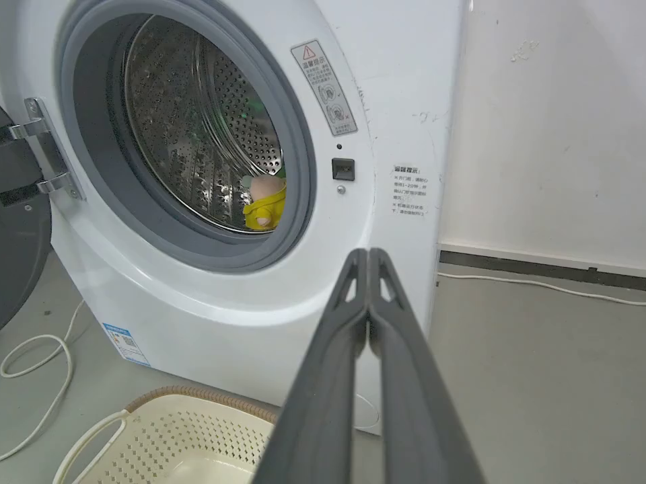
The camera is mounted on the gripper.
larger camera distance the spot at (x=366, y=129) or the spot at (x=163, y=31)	The spot at (x=163, y=31)
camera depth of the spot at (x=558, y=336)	67.7 cm
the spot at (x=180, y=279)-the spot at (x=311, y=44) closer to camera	The spot at (x=311, y=44)
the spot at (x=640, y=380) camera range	56.6 cm
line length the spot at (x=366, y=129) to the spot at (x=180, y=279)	38.6 cm
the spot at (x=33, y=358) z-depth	82.1 cm
